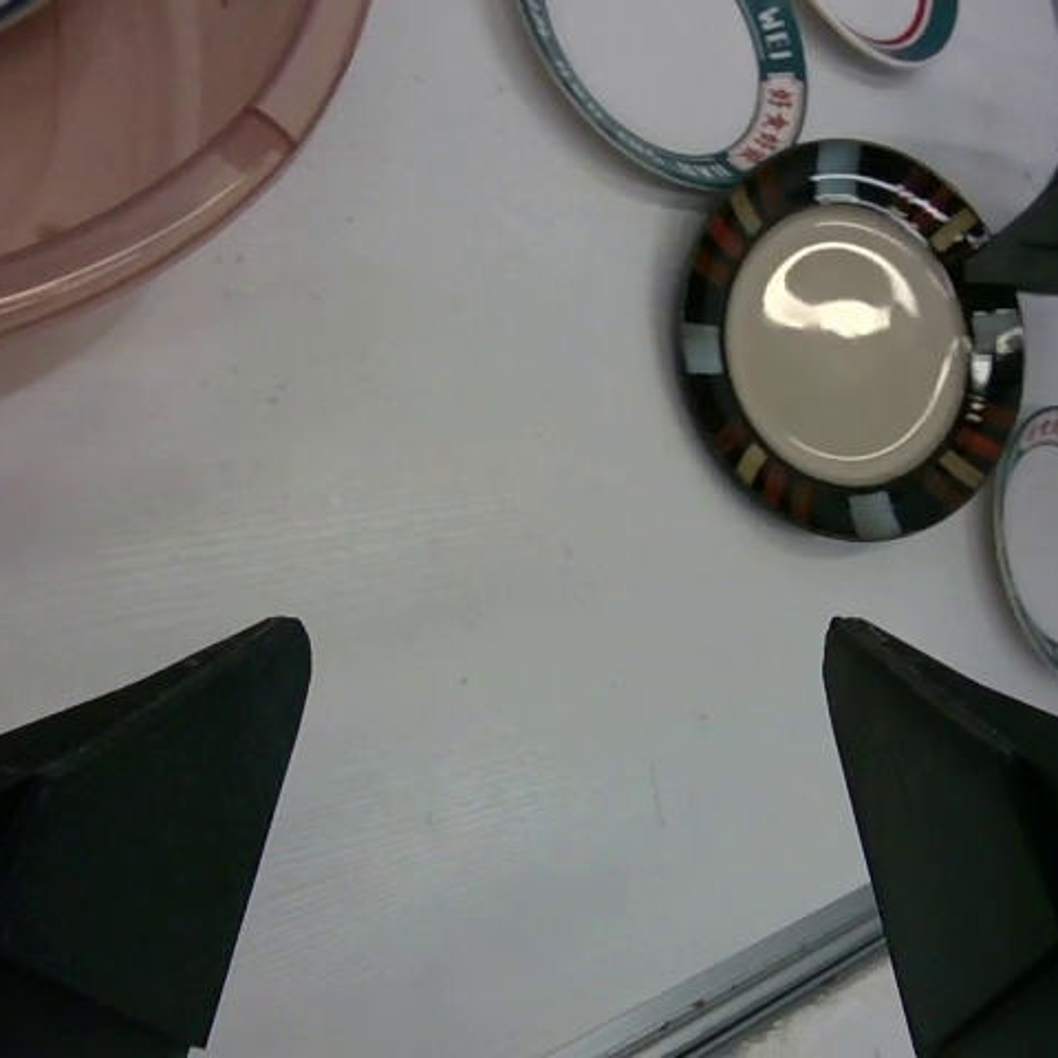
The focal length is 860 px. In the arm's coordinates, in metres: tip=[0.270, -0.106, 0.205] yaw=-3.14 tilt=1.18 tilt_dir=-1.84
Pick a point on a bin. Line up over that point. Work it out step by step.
Bin: pixel (106, 221)
Where the gripper would land: (279, 683)
Offset right in the image ≈ -0.076 m
Offset up in the image ≈ 0.085 m
Image right, in the arm's axes = (cos(yaw), sin(yaw)) = (cos(-3.14), sin(-3.14)) = (-1.000, -0.002)
Image up, in the arm's axes = (-sin(yaw), cos(yaw)) = (0.002, -1.000)
Move = offset right × image right + offset up × image up = -0.076 × (-1.000, -0.002) + 0.085 × (0.002, -1.000) = (0.076, -0.085) m
Goal = tip + move = (0.270, -0.106) + (0.076, -0.085) = (0.346, -0.191) m
Length of the move = √(0.076² + (-0.085)²) = 0.114 m
Already lined up (within 0.02 m)? 0.114 ≥ 0.02, so no
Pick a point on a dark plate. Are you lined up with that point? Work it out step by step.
Dark plate: pixel (847, 342)
Where the gripper would land: (279, 683)
Offset right in the image ≈ 0.313 m
Offset up in the image ≈ 0.212 m
Image right, in the arm's axes = (cos(yaw), sin(yaw)) = (cos(-3.14), sin(-3.14)) = (-1.000, -0.002)
Image up, in the arm's axes = (-sin(yaw), cos(yaw)) = (0.002, -1.000)
Move = offset right × image right + offset up × image up = 0.313 × (-1.000, -0.002) + 0.212 × (0.002, -1.000) = (-0.313, -0.213) m
Goal = tip + move = (0.270, -0.106) + (-0.313, -0.213) = (-0.043, -0.319) m
Length of the move = √((-0.313)² + (-0.213)²) = 0.379 m
Lined up (within 0.02 m)? 0.379 ≥ 0.02, so no
